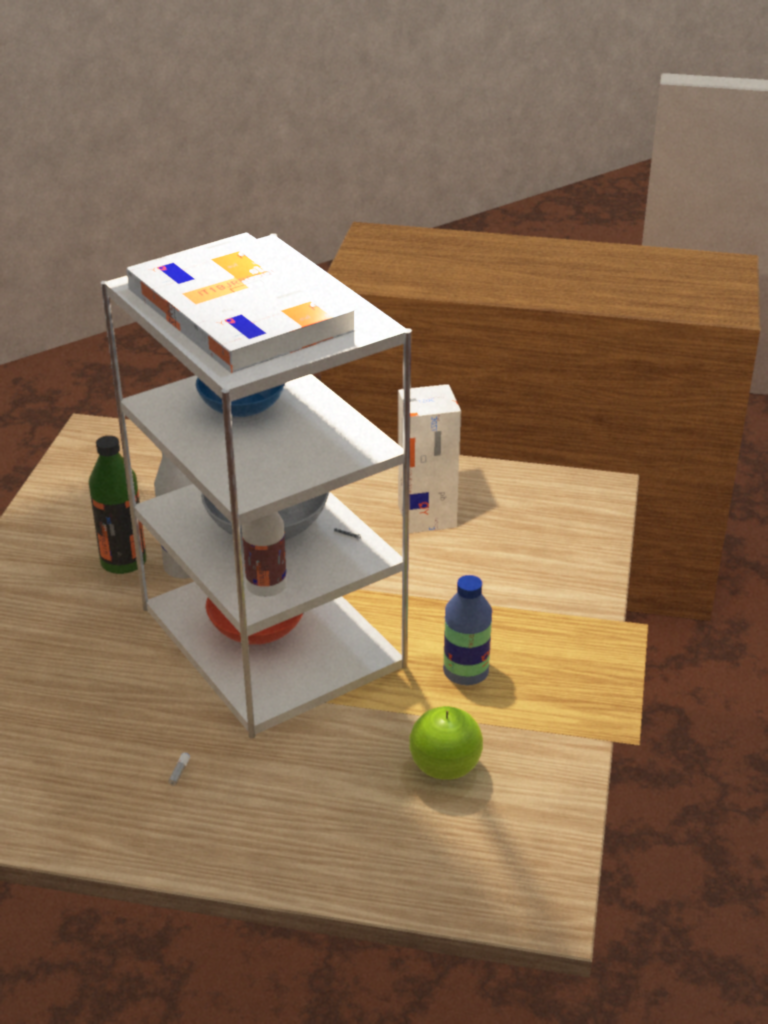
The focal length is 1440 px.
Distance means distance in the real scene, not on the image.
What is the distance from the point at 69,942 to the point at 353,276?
4.601 ft

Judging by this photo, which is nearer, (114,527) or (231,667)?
(231,667)

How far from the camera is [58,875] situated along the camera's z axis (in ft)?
5.049

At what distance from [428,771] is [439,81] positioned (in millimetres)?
3418

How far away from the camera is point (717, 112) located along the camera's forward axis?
3.573m

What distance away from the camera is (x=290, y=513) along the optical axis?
69.80 inches

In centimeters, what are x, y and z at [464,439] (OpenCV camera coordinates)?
(17.1, -15.4, 306.3)

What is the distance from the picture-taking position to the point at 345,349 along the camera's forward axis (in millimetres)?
1490

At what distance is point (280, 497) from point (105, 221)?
279.3 cm

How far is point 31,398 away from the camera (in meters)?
3.995

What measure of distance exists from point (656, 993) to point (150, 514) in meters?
1.286

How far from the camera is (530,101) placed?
4.875m

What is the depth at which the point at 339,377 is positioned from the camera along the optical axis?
3.034 m

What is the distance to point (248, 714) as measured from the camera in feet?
5.506

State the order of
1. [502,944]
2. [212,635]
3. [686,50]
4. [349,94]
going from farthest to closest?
1. [686,50]
2. [349,94]
3. [212,635]
4. [502,944]

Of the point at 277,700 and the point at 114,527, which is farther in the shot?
the point at 114,527

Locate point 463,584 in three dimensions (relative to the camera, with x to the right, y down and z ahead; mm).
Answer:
(95, 86, 1713)
